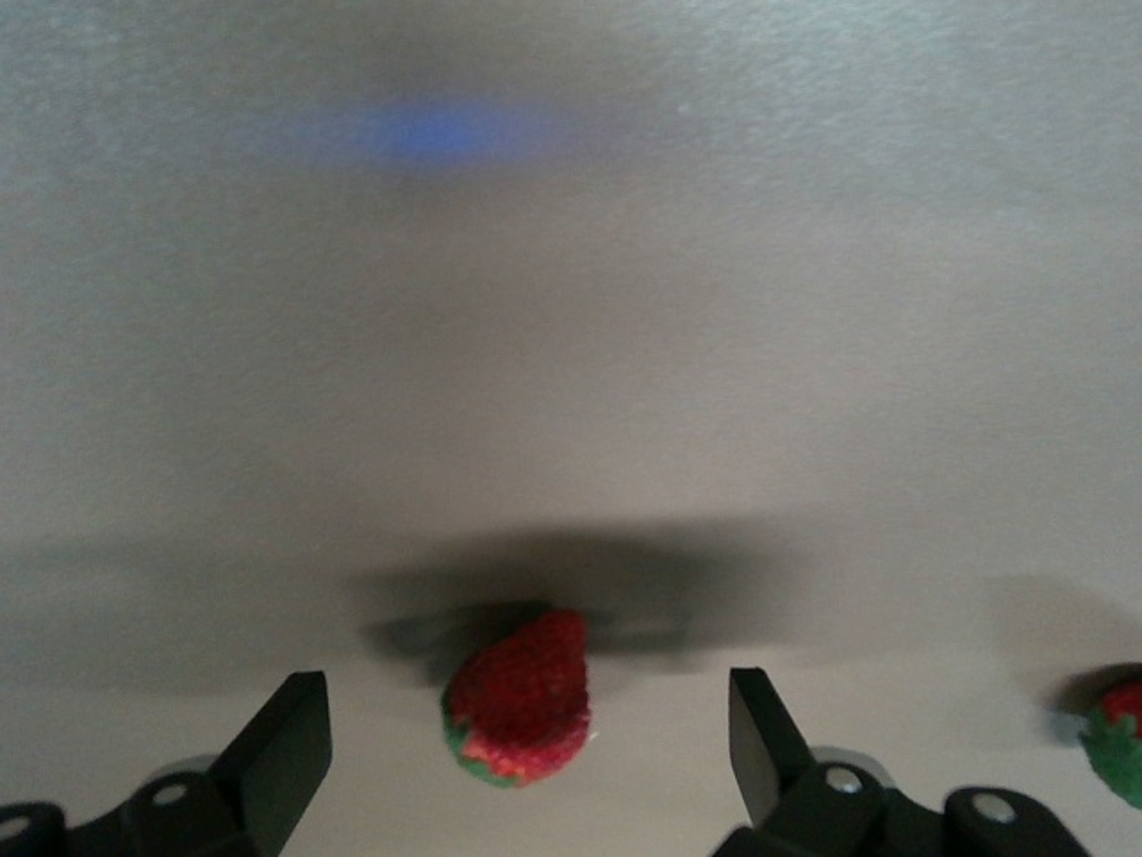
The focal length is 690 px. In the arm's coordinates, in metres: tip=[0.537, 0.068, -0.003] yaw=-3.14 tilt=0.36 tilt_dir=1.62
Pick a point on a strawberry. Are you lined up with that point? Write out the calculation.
Strawberry: pixel (520, 700)
Going straight down, the gripper lands at: (529, 682)
Offset right in the picture ≈ -0.002 m
Offset up in the picture ≈ 0.012 m, after correcting for the viewing angle (in raw pixels, the point is below the landing spot)
Picture right, in the arm's axes = (cos(yaw), sin(yaw)) = (cos(-3.14), sin(-3.14)) = (-1.000, -0.002)
Picture up, in the arm's axes = (-sin(yaw), cos(yaw)) = (0.002, -1.000)
Move = offset right × picture right + offset up × picture up = -0.002 × (-1.000, -0.002) + 0.012 × (0.002, -1.000) = (0.002, -0.012) m
Target = tip + move = (0.537, 0.068) + (0.002, -0.012) = (0.539, 0.056) m
Length of the move = √(0.002² + (-0.012)²) = 0.012 m
Lined up (within 0.02 m)? 0.012 < 0.02, so yes
